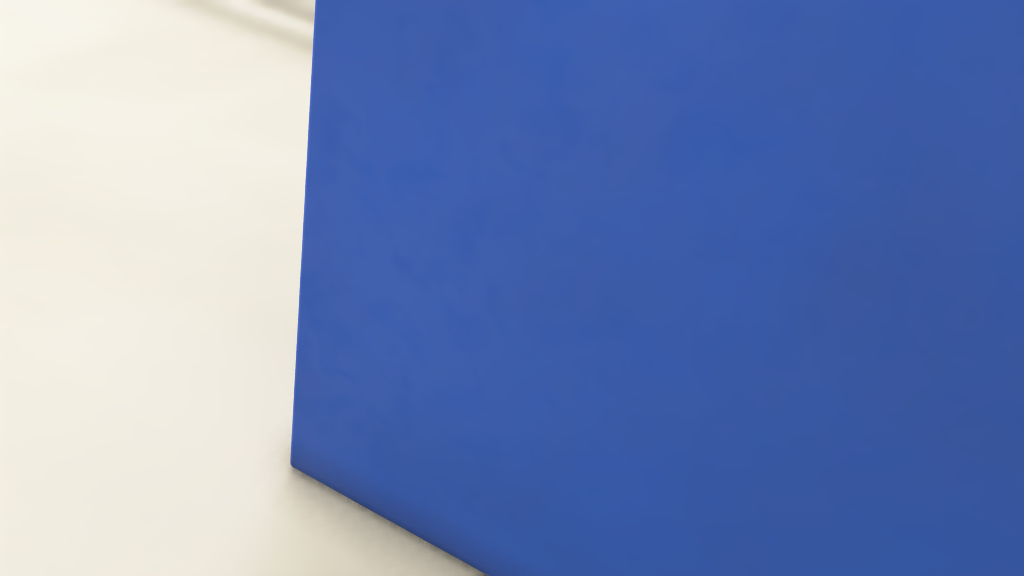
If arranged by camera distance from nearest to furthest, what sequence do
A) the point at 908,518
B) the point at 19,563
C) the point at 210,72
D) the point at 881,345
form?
the point at 881,345 → the point at 908,518 → the point at 19,563 → the point at 210,72

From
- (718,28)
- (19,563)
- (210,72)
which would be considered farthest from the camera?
(210,72)

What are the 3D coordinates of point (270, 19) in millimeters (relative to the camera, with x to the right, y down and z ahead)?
(-426, -473, 1563)

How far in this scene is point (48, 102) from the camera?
1.158 meters

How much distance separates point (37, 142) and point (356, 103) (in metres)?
0.728

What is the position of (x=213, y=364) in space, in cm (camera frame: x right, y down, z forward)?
(-26.9, 6.9, 79.8)

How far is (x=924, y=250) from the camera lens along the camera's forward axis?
411 mm

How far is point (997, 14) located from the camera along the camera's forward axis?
0.358 metres

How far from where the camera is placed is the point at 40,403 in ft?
2.372

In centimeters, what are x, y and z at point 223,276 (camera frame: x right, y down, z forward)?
(-29.6, -1.2, 91.1)

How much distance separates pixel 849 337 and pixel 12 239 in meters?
0.818

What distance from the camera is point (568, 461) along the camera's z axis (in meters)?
0.570

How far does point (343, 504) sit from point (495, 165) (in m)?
0.330

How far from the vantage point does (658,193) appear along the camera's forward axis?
18.11 inches

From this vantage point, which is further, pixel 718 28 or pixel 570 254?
pixel 570 254

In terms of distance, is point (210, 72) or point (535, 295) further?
point (210, 72)

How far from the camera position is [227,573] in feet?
2.043

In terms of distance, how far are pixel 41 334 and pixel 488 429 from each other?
45.4 cm

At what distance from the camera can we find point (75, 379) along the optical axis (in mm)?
752

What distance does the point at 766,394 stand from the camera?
1.581 feet

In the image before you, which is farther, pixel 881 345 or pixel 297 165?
pixel 297 165

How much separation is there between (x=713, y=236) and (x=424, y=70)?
18.3 cm

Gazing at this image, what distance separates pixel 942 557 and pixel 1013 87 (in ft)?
0.831
